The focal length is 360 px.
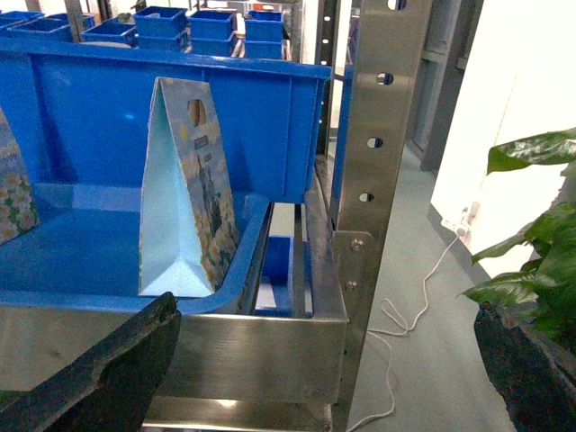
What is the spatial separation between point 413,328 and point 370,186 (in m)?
1.243

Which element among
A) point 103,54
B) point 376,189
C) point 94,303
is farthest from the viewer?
point 103,54

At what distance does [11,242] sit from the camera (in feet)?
1.141

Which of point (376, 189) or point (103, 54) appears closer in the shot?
point (376, 189)

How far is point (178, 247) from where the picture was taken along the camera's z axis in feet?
0.838

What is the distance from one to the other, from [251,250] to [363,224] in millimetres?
104

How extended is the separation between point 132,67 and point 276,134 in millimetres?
175

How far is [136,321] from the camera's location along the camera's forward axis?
83 mm

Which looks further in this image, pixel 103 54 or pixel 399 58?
pixel 103 54

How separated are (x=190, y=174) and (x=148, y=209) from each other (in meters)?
0.038

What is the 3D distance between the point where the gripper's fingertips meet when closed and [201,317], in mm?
131

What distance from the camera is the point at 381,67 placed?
26.3cm

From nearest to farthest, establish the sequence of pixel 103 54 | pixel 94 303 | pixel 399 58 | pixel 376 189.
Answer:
pixel 94 303, pixel 399 58, pixel 376 189, pixel 103 54

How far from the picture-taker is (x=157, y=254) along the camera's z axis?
0.246 m

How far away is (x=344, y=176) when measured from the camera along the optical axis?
0.304 m

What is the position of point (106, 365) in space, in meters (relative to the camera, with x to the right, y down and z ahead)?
(-0.037, 0.028, 0.070)

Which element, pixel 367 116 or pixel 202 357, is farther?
pixel 367 116

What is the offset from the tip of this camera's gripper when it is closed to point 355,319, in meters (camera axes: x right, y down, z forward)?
(0.054, 0.081, 0.282)

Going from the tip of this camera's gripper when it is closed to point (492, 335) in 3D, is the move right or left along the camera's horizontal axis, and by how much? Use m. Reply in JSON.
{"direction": "right", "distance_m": 0.042}

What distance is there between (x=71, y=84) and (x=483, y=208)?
63.33 inches

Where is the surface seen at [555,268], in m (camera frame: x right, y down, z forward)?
(0.563, 0.100, 0.779)

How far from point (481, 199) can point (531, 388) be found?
1714mm

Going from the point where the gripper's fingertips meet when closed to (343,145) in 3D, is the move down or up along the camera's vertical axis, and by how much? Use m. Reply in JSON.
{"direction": "up", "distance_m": 0.088}

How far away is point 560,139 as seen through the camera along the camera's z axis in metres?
0.815

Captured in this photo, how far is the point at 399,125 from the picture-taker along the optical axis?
28.3 centimetres

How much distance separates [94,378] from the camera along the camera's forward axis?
0.067 meters

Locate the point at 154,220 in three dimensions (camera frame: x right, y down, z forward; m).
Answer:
(-0.095, -0.001, 0.240)
